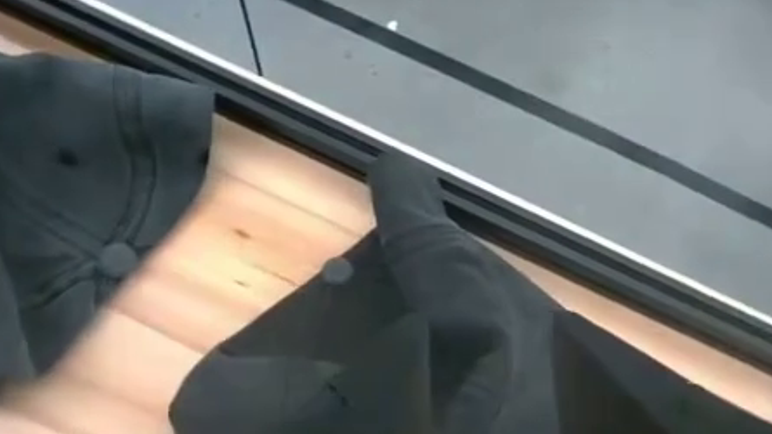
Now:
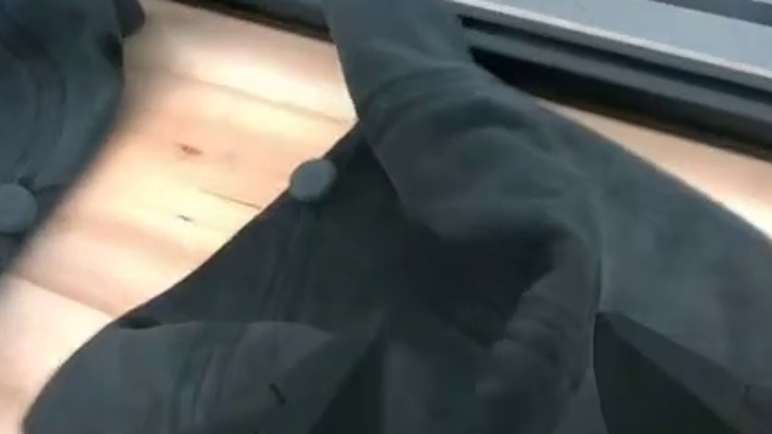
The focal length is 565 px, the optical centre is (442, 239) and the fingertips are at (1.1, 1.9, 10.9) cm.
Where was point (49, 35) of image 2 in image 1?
[159, 141]
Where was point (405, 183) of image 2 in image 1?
[411, 290]
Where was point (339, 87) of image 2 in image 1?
[350, 208]
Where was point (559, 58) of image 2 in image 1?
[495, 216]
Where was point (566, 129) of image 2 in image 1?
[497, 263]
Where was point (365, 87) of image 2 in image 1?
[395, 229]
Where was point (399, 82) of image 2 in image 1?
[416, 230]
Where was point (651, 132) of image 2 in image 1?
[537, 267]
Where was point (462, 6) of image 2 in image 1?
[442, 172]
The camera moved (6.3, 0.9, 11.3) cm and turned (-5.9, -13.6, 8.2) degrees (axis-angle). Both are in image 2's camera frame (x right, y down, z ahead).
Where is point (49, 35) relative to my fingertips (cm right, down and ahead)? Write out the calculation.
Match in image 1: (159, 141)
Lens distortion: small
With the camera's turn undone = (159, 141) rotated by (5.9, 13.6, -8.2) degrees = (294, 121)
Disparity in x = 294 - 49 = 245 px
Pixels from centre = 294 - 442 = -148 px
Depth = (focal length * move right - pixels from centre * move ahead) / disparity = (565 * 6.3 - (-148) * 11.3) / 245 = (3559.5 - (-1672.4)) / 245 = 5231.9 / 245 = 21.4 cm
Right of the camera: about -15.1 cm
Down from the camera: about -7.8 cm
From the fingertips = (right, down, depth) - fingertips = (-15.1, -7.8, 21.4) - (1.1, 1.9, 10.9) = (-16.2, -9.7, 10.5) cm
Would closing now pinch that exact spot? no
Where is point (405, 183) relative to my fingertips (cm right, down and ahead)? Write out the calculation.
Match in image 1: (411, 290)
Lens distortion: small
With the camera's turn undone = (411, 290) rotated by (5.9, 13.6, -8.2) degrees = (549, 226)
Disparity in x = 549 - 405 = 144 px
Pixels from centre = 549 - 442 = 107 px
Depth = (focal length * move right - pixels from centre * move ahead) / disparity = (565 * 6.3 - 107 * 11.3) / 144 = (3559.5 - 1209.1) / 144 = 2350.4 / 144 = 16.3 cm
Right of the camera = (x - centre x) * depth / focal length = (405 - 442) * 16.3 / 565 = -1.1 cm
Down from the camera = (y - centre y) * depth / focal length = (183 - 239) * 16.3 / 565 = -1.6 cm
From the fingertips = (right, down, depth) - fingertips = (-1.1, -1.6, 16.3) - (1.1, 1.9, 10.9) = (-2.2, -3.5, 5.4) cm
Would closing now pinch that exact spot? no
